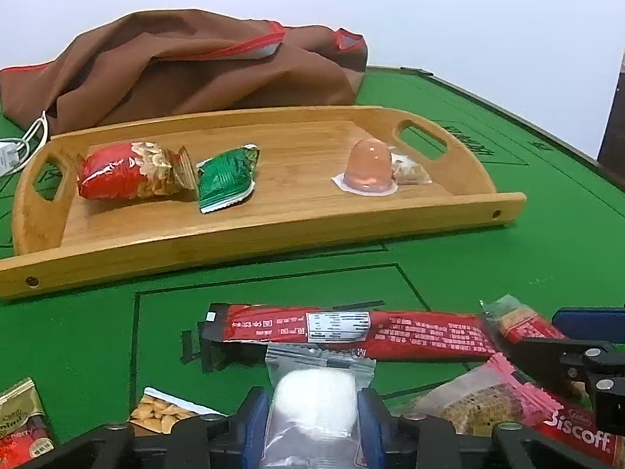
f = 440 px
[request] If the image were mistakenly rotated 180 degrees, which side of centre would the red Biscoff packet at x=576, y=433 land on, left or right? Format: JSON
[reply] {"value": "left"}
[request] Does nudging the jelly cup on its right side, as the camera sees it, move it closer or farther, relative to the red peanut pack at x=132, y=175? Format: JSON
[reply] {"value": "closer"}
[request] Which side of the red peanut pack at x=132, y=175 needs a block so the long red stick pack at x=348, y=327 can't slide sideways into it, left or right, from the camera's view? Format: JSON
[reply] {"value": "right"}
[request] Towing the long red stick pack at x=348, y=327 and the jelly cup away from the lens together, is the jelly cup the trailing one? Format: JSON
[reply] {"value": "no"}
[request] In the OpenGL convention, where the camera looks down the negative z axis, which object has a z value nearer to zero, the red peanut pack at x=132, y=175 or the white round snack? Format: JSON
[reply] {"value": "the white round snack"}
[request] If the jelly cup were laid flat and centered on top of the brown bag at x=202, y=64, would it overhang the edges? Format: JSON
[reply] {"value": "no"}
